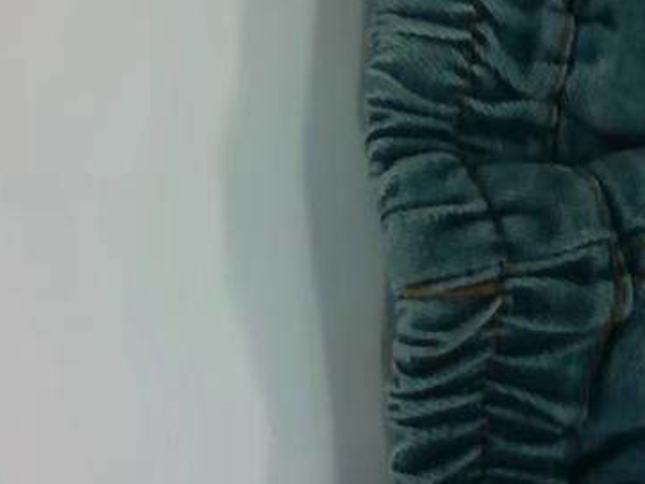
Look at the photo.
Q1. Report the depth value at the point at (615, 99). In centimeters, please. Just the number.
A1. 20.8

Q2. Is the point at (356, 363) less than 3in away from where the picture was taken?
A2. No.

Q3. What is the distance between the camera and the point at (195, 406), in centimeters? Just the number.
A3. 18.1

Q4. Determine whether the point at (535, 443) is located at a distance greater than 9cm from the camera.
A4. Yes.

